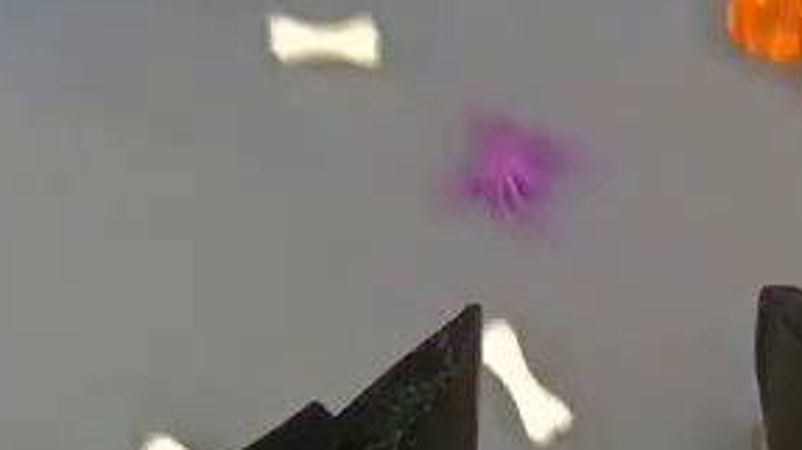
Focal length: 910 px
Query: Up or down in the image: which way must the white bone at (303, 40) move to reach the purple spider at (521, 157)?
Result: down
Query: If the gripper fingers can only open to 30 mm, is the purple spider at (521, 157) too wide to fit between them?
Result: No
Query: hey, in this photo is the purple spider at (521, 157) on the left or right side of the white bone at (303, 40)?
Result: right
